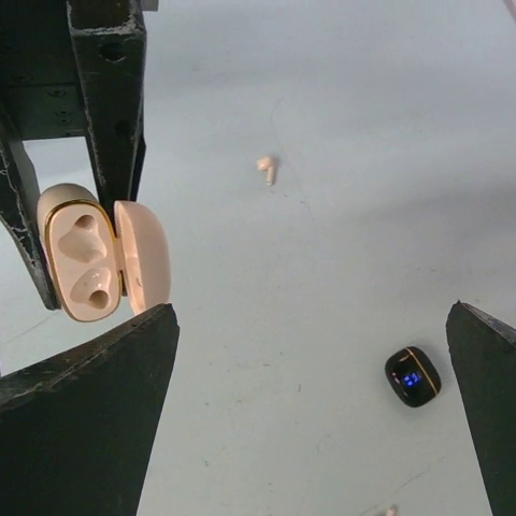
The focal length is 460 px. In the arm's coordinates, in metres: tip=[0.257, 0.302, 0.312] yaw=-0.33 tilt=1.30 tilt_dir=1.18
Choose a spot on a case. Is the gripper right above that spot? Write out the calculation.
Case: pixel (86, 252)
Going straight down, the gripper lands at: (251, 408)
Offset right in the image ≈ -0.080 m
Offset up in the image ≈ 0.027 m
Image right, in the arm's axes = (cos(yaw), sin(yaw)) = (cos(-0.33), sin(-0.33)) = (0.946, -0.324)
Image up, in the arm's axes = (-sin(yaw), cos(yaw)) = (0.324, 0.946)
Move = offset right × image right + offset up × image up = -0.080 × (0.946, -0.324) + 0.027 × (0.324, 0.946) = (-0.067, 0.051) m
Target = tip + move = (0.257, 0.302) + (-0.067, 0.051) = (0.190, 0.353) m
Distance to move = √((-0.067)² + 0.051²) = 0.084 m
Lined up (within 0.02 m)? 0.084 ≥ 0.02, so no
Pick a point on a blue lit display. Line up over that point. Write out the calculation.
Blue lit display: pixel (414, 375)
Going straight down, the gripper lands at: (251, 408)
Offset right in the image ≈ 0.147 m
Offset up in the image ≈ 0.029 m
Image right, in the arm's axes = (cos(yaw), sin(yaw)) = (cos(-0.33), sin(-0.33)) = (0.946, -0.324)
Image up, in the arm's axes = (-sin(yaw), cos(yaw)) = (0.324, 0.946)
Move = offset right × image right + offset up × image up = 0.147 × (0.946, -0.324) + 0.029 × (0.324, 0.946) = (0.148, -0.020) m
Target = tip + move = (0.257, 0.302) + (0.148, -0.020) = (0.405, 0.282) m
Distance to move = √(0.148² + (-0.020)²) = 0.149 m
Already lined up (within 0.02 m)? 0.149 ≥ 0.02, so no
